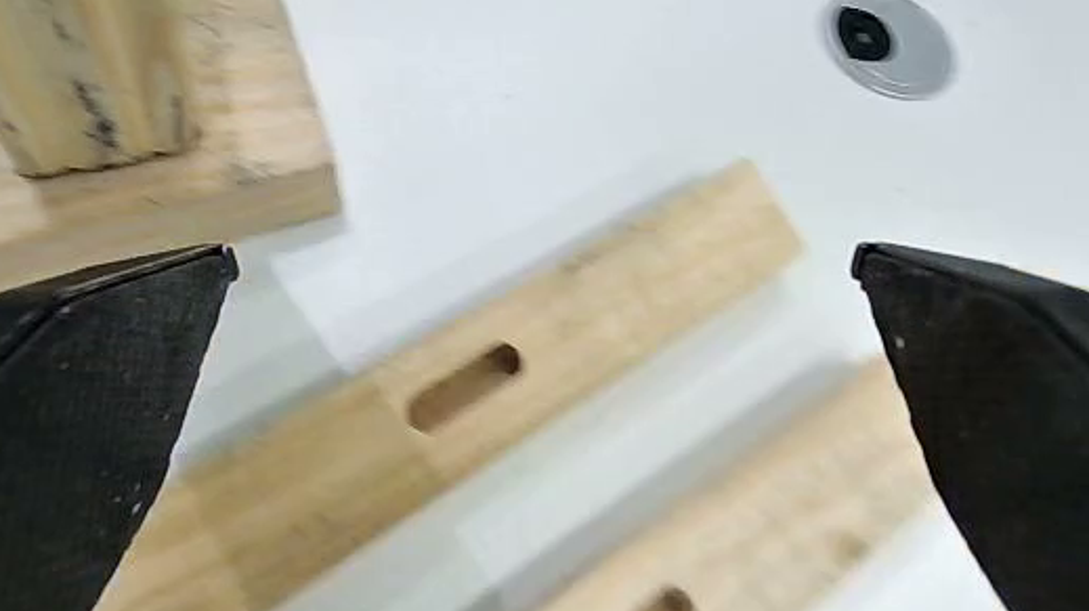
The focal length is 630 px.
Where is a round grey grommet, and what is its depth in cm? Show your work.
Position in the image: (884, 38)
Opposite edges: (828, 13), (952, 75)
Size in pixels = √((952 - 828)² + (75 - 13)²) = 139 px
True size ≈ 5.5 cm
Distance = focal length × true size / size in pixels = 630 × 5.5 / 139 = 24.9 cm
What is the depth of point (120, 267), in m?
0.08
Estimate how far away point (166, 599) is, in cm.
12.3
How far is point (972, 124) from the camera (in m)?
0.25
